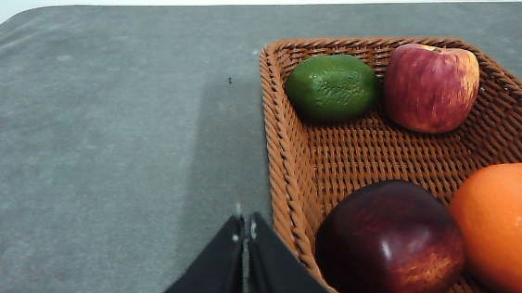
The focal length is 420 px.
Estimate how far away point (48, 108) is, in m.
0.421
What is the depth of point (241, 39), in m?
0.589
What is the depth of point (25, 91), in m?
0.454
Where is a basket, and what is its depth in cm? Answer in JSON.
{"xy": [318, 163], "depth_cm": 32.4}
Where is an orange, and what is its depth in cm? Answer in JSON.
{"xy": [491, 207], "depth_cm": 20.9}
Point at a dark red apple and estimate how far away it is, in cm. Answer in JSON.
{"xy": [390, 246], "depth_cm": 18.7}
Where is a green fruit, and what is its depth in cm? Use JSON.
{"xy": [328, 88], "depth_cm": 34.0}
